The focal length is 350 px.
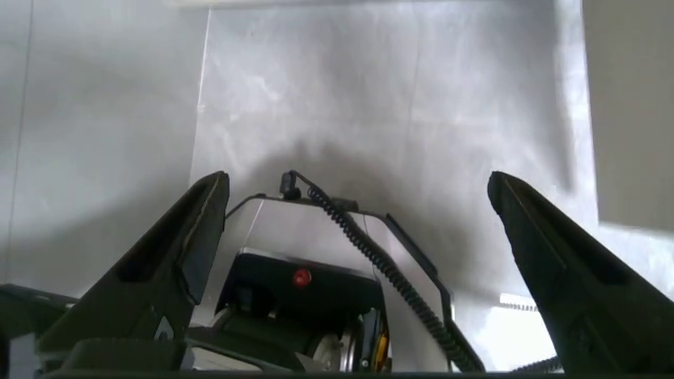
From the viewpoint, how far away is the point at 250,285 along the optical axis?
603mm

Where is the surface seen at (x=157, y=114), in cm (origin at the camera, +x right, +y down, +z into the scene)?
(-42.6, -17.8, 82.5)

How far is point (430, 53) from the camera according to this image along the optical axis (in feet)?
2.52

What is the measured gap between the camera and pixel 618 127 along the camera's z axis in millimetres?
475

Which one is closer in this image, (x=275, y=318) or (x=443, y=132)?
(x=275, y=318)

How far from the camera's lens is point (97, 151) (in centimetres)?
71.0

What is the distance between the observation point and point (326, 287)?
55.7cm

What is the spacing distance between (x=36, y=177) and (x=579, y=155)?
1017 millimetres

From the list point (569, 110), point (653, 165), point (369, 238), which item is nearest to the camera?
point (653, 165)

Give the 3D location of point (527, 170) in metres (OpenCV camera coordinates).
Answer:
(0.388, -0.038, 0.699)

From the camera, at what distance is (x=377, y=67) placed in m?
0.80

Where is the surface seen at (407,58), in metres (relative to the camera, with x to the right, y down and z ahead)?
(0.161, -0.295, 0.782)

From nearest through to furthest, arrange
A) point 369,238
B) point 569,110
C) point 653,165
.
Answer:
point 653,165 → point 369,238 → point 569,110

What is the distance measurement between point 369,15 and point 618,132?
22.16 inches

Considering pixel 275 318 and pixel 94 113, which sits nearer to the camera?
pixel 275 318

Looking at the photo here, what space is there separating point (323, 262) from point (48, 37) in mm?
613

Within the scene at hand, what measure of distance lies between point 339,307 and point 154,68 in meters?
0.68

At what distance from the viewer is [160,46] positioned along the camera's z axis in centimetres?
80.1

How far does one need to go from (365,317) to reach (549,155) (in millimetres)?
488

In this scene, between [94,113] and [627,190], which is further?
[94,113]

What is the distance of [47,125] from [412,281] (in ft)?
2.27

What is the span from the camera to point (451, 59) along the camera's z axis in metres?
0.75

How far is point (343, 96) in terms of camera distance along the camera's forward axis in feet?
2.70
